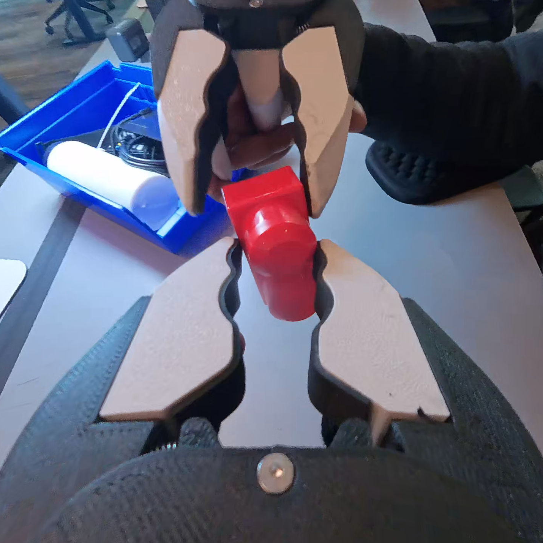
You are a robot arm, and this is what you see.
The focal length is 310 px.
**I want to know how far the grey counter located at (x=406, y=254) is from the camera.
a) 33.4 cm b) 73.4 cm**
a

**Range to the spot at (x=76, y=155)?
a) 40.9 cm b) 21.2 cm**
a

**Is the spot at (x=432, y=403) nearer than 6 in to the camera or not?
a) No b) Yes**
b

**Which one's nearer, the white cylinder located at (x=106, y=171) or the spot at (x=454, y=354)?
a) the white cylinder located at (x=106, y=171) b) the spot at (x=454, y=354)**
b

